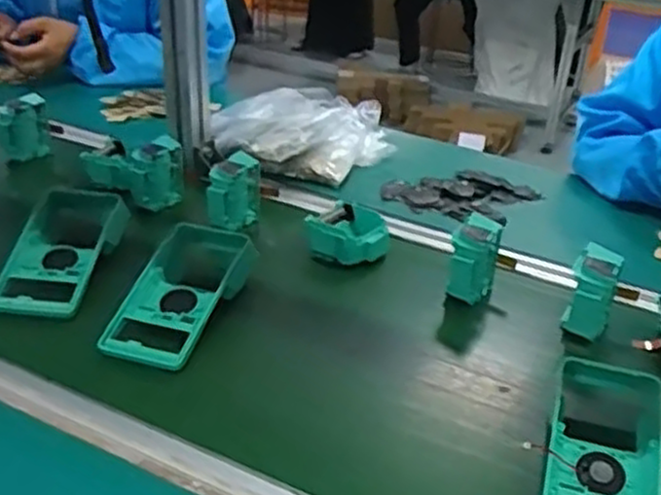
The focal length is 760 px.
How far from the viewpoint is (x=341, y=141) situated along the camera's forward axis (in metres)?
1.06

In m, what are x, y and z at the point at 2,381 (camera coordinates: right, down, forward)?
(-0.278, 0.114, 0.651)

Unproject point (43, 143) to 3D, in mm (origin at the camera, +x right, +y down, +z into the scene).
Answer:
(-398, -144, 1075)

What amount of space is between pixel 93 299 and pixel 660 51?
805mm

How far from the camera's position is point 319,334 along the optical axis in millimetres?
852

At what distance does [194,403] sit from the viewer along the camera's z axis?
2.680 feet

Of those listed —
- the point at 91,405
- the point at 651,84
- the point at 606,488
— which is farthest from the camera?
the point at 651,84

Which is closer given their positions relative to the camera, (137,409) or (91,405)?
(91,405)

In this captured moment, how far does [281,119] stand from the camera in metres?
1.02

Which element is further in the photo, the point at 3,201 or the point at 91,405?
the point at 3,201

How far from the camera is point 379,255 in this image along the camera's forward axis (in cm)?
83.7

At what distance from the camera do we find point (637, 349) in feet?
2.38

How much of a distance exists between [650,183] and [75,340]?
0.73 meters

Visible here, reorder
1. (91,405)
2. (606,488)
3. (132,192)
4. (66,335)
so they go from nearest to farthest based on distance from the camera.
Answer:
(606,488)
(91,405)
(66,335)
(132,192)

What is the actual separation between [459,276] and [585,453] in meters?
0.24

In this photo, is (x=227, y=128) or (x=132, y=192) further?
(x=227, y=128)

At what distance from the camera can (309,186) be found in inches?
39.94

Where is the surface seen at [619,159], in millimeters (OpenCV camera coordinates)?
(399, -121, 1034)

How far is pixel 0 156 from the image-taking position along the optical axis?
1.05 m

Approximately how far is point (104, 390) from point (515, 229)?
0.52 meters

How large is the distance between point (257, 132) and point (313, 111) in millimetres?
94

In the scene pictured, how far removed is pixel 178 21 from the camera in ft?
3.10
